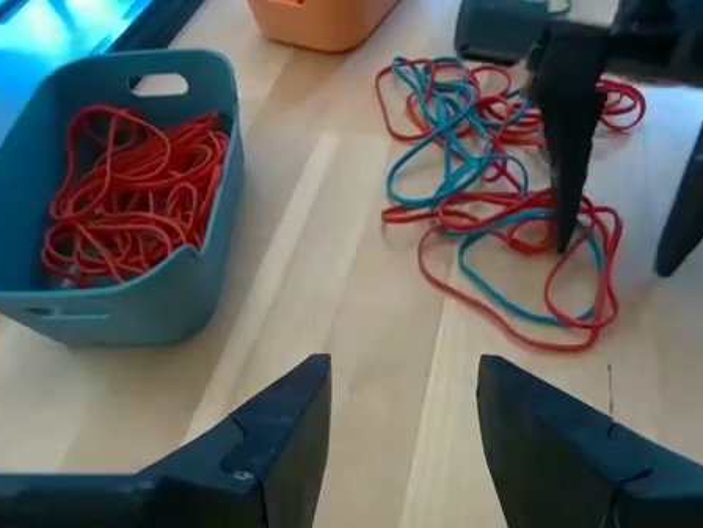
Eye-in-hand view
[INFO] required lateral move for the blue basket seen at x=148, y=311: Left.
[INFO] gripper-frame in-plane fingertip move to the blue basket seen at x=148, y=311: Left: 9.6 cm and down: 2.3 cm.
